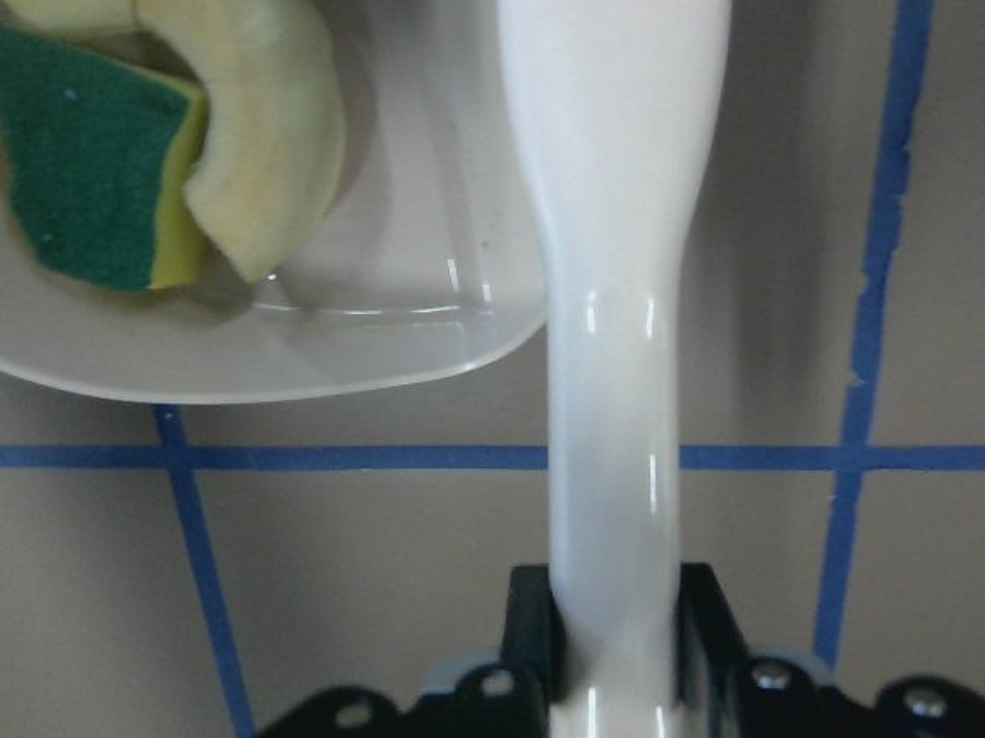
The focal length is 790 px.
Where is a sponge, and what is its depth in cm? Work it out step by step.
Location: (100, 133)
Endpoints: (98, 283), (104, 56)
Size in pixels = √((104 − 98)² + (283 − 56)²) = 227 px
Real size ≈ 6.1 cm
Depth = focal length × real size / size in pixels = 790 × 6.1 / 227 = 21.2 cm
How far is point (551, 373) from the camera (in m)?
0.147
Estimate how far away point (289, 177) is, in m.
0.209
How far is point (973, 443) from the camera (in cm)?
26.8
